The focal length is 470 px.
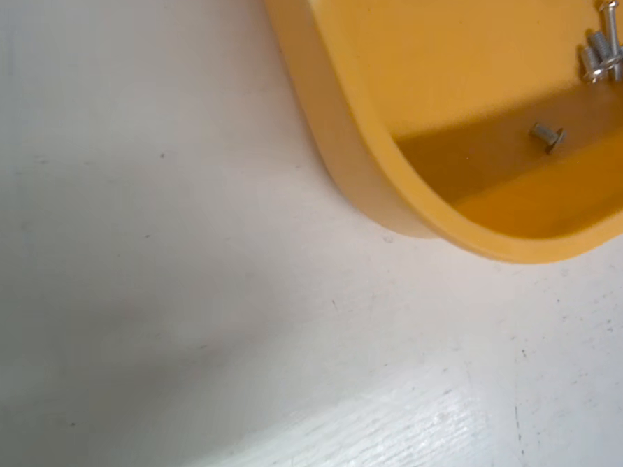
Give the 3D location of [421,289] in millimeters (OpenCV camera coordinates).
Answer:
(41, 19, 167)

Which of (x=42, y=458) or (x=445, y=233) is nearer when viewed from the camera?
(x=445, y=233)

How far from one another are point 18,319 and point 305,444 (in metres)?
0.089

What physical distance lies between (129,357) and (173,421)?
2.2 cm

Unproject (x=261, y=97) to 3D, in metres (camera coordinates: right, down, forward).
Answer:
(-0.015, -0.041, 0.157)

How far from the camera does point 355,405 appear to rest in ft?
0.520

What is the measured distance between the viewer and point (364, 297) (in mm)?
162

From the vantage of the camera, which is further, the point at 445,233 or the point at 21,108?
the point at 21,108

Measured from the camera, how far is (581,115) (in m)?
0.190

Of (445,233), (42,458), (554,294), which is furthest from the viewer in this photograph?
(554,294)

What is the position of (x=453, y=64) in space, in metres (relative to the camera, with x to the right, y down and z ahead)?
(0.055, -0.060, 0.175)

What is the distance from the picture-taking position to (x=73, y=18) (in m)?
0.146

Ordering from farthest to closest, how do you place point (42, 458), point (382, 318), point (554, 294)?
point (554, 294) > point (382, 318) > point (42, 458)

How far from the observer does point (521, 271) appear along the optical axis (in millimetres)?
179

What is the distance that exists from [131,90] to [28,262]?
2.11 inches

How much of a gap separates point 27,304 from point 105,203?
0.106ft

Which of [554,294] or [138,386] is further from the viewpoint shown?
[554,294]

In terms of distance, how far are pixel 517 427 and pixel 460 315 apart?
0.050 meters

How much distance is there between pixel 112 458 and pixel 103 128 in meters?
0.088

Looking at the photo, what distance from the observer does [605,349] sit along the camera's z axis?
18.8 centimetres

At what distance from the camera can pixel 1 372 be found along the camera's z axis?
0.448 ft

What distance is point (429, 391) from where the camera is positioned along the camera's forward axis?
0.166 m

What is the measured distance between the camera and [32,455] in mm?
137
